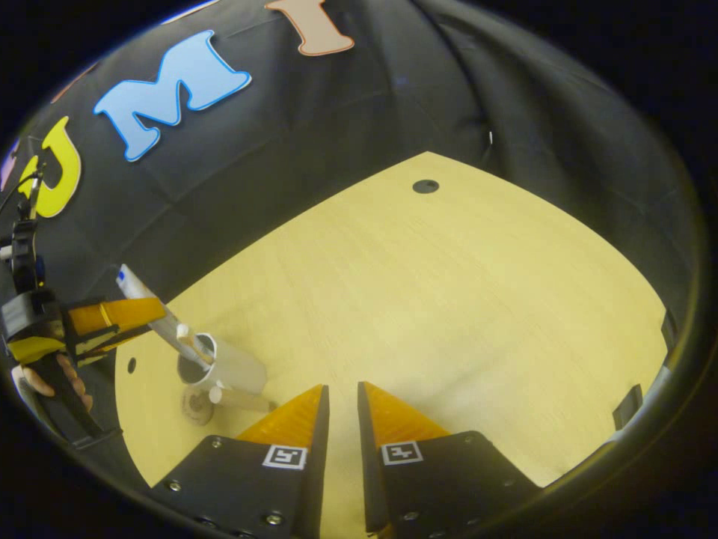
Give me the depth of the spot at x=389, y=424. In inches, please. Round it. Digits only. 4
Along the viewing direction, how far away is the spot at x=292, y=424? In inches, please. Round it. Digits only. 4
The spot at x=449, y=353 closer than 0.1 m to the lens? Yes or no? No.
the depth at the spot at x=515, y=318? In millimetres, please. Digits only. 263
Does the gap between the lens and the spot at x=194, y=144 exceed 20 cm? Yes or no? Yes.
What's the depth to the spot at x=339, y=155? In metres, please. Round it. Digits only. 0.59
